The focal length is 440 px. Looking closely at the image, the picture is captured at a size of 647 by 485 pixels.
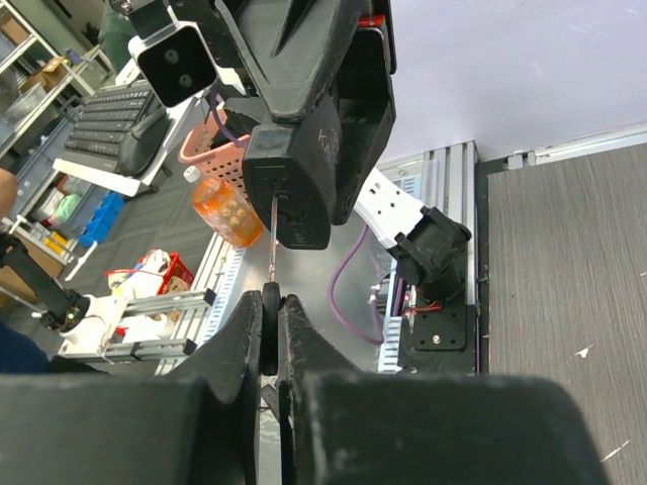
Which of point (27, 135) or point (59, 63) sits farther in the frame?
point (59, 63)

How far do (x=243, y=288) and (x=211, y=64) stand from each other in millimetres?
630

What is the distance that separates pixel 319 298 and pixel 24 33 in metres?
4.081

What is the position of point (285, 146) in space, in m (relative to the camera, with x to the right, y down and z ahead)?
(-0.013, -0.032, 0.146)

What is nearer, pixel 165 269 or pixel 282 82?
pixel 282 82

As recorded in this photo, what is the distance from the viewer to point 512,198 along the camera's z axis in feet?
2.307

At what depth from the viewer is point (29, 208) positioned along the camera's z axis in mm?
3164

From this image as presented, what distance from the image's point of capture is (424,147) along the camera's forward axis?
85.6cm

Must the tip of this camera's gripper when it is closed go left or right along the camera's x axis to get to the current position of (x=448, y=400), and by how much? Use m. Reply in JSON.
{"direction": "right", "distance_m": 0.028}

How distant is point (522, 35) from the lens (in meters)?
0.664

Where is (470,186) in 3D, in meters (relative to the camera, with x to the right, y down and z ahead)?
(0.242, -0.093, 0.756)

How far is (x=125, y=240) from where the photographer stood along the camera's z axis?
3051 mm

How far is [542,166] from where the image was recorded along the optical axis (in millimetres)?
717

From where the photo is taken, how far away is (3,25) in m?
3.271

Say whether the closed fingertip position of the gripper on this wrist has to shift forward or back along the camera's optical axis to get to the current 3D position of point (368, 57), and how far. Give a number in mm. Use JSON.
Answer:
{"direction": "forward", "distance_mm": 63}

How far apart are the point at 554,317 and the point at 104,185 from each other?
0.616 metres

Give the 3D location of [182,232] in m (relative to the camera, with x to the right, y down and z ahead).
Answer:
(-0.900, -0.061, 2.712)

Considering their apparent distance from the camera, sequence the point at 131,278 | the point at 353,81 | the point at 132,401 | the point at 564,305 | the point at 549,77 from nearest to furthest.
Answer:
the point at 132,401, the point at 353,81, the point at 564,305, the point at 549,77, the point at 131,278

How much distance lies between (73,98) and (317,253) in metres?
4.004

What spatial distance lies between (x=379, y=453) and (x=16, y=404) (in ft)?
0.088

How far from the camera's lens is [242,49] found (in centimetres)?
16.8

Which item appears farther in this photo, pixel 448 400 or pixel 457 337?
pixel 457 337

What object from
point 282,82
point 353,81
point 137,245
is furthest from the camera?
point 137,245

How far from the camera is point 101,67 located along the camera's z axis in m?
4.070

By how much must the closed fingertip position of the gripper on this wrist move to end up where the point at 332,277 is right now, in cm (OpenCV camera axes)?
(3.2, 4.1, 62.3)

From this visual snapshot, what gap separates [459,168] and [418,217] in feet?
0.956

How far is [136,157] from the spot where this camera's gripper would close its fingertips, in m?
0.465
